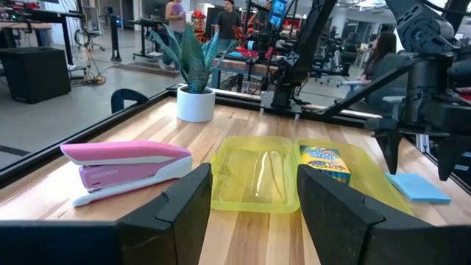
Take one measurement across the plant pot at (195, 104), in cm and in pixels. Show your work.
Physical span ≈ 9.2 cm
Opposite edges: (177, 103), (214, 105)
Span in pixels = √((214 - 177)² + (105 - 103)²) = 37 px
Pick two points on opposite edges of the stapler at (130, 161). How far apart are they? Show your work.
Physical span ≈ 14.2 cm
Opposite edges: (80, 173), (185, 149)
Span in pixels = √((185 - 80)² + (173 - 149)²) = 108 px
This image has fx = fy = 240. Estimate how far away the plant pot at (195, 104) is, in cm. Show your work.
Distance = focal length · physical span / span in pixels = 240 · 9.2 / 37 = 59.7 cm
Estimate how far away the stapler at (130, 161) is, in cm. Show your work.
Distance = focal length · physical span / span in pixels = 240 · 14.2 / 108 = 31.6 cm
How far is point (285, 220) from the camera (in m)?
0.324
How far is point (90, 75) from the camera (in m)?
3.616
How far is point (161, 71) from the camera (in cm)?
431.8
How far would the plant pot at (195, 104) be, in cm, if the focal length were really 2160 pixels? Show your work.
Distance = focal length · physical span / span in pixels = 2160 · 9.2 / 37 = 537.1 cm
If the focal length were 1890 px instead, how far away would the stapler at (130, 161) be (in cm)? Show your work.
Distance = focal length · physical span / span in pixels = 1890 · 14.2 / 108 = 248.5 cm
